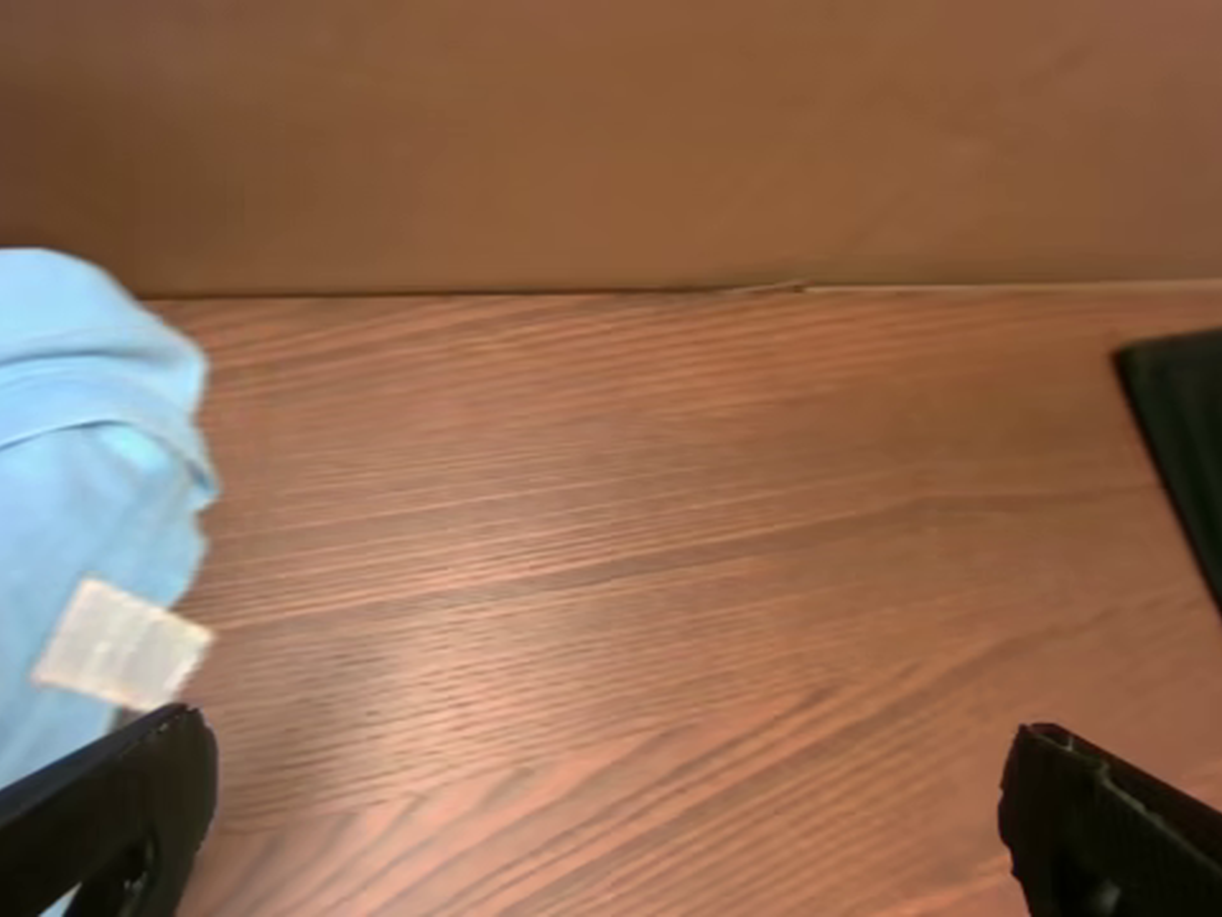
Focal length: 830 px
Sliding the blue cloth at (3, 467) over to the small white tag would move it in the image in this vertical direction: down.
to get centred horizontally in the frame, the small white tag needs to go right.
